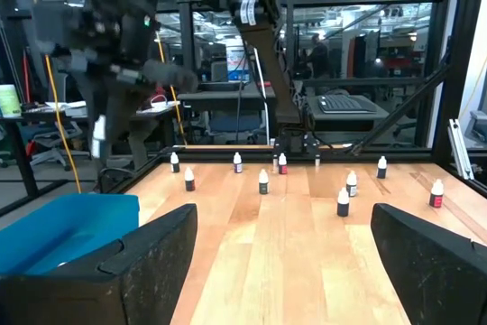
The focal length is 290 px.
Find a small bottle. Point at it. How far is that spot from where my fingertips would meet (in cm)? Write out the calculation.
Where the fingertips would meet: pixel (288, 216), depth ≈ 11.0 cm
Small bottle: pixel (436, 199), depth ≈ 51.1 cm
Ahead = object depth - fingertip depth = 51.1 - 11.0 = 40.1 cm
Right of the fingertips ≈ 29.8 cm
Down from the fingertips ≈ 4.0 cm
Total distance = √(ahead² + right² + down²) = √(40.1² + 29.8² + 4.0²) = 50.1 cm
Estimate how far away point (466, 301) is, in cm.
6.4
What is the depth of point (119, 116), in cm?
32.4
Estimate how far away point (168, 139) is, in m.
2.068
